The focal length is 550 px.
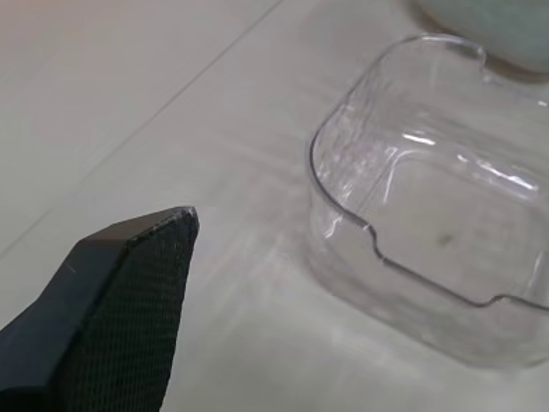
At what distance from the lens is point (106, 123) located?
350mm

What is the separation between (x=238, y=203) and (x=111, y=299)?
24.7 cm

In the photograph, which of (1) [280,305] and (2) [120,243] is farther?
(1) [280,305]

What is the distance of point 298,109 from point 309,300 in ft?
0.46

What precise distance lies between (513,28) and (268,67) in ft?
0.57

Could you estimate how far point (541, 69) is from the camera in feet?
1.26

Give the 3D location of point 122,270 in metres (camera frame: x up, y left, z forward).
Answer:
(-0.008, 0.019, 0.072)

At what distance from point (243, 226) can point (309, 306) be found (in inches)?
2.32

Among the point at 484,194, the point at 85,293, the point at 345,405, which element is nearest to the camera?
the point at 85,293

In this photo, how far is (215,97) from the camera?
36.9cm

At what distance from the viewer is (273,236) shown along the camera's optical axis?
30.3 centimetres

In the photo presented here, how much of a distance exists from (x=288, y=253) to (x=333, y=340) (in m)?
0.05

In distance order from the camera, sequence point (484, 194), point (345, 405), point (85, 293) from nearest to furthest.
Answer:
1. point (85, 293)
2. point (345, 405)
3. point (484, 194)

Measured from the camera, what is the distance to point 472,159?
1.123 ft

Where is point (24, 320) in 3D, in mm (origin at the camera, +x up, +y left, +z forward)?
(-13, 28, 66)

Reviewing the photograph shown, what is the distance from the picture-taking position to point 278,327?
10.64 inches

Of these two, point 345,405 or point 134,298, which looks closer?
point 134,298

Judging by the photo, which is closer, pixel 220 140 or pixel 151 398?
pixel 151 398

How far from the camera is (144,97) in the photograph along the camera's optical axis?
0.37 metres

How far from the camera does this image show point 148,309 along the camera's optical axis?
8.0 cm

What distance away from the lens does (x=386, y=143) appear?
0.34 meters

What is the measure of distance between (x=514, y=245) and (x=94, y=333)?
0.952 ft

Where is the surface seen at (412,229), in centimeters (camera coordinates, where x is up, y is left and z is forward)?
(-1.3, -7.9, 31.0)
